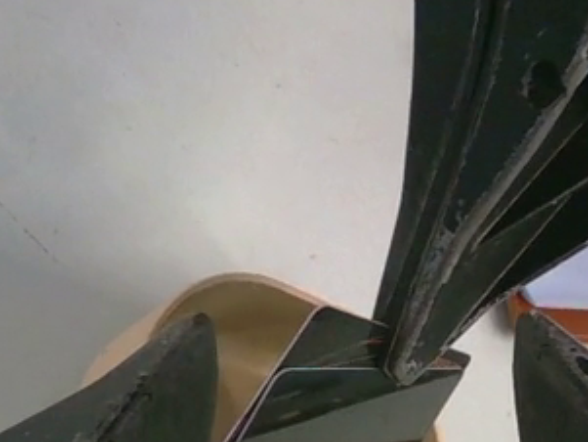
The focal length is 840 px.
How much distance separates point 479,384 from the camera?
338mm

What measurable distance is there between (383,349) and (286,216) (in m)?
0.12

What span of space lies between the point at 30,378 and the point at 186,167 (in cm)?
9.1

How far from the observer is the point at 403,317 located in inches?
7.44

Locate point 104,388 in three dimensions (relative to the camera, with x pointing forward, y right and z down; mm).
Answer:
(108, -24, 21)

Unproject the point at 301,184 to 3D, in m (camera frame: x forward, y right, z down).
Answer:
(0.318, 0.004, -0.014)

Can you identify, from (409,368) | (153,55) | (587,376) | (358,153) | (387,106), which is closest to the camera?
(587,376)

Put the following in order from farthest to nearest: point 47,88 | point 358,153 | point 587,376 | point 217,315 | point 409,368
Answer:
point 358,153
point 47,88
point 217,315
point 409,368
point 587,376

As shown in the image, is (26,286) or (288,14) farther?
(288,14)

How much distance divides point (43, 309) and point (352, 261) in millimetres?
123

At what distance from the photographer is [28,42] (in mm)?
268

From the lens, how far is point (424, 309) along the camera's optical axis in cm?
18.6

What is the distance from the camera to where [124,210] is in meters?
0.27

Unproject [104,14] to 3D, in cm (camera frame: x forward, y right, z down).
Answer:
(29.1, -6.3, -7.0)

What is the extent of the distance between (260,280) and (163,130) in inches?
3.28

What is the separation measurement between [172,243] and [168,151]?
0.03 meters

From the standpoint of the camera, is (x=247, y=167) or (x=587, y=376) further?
(x=247, y=167)

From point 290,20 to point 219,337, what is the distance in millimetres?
157

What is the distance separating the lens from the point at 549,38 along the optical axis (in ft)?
0.49

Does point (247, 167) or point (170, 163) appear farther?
point (247, 167)

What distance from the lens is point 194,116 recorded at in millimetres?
298

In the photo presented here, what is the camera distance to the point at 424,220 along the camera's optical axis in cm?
18.1

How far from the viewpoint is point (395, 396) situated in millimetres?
205
